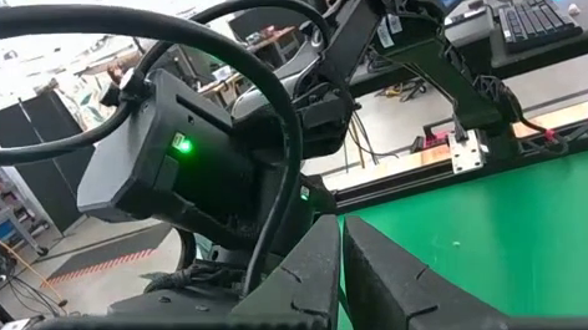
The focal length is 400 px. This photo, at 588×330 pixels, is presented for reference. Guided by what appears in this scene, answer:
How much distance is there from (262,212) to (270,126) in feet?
0.159

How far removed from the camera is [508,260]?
1.623ft

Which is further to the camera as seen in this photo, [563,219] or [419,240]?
[419,240]

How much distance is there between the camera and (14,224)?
4255mm

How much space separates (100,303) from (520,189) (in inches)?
120.50

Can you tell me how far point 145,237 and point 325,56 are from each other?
3.809m

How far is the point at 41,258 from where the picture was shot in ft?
15.145

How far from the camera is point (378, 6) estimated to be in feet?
1.214

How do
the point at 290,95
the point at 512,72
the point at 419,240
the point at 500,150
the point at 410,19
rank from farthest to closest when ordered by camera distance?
the point at 512,72 → the point at 500,150 → the point at 419,240 → the point at 410,19 → the point at 290,95

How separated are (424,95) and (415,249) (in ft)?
11.148

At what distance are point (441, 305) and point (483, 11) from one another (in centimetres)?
132.5

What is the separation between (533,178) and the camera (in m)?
0.613

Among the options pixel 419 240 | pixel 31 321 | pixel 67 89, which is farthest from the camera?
pixel 67 89

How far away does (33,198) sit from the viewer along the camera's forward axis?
4804 mm

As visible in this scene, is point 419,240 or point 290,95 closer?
point 290,95

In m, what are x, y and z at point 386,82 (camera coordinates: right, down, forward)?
(0.262, -0.232, 1.130)

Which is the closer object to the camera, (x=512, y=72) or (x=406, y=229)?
(x=406, y=229)

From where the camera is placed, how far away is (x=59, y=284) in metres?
3.642

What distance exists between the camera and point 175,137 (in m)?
0.191

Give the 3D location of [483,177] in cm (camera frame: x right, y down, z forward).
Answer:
(32.4, 2.1, 67.9)

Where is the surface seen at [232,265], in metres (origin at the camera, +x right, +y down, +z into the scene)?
(-0.033, 0.054, 0.216)

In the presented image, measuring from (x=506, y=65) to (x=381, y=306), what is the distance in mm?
1057

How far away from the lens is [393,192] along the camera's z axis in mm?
750
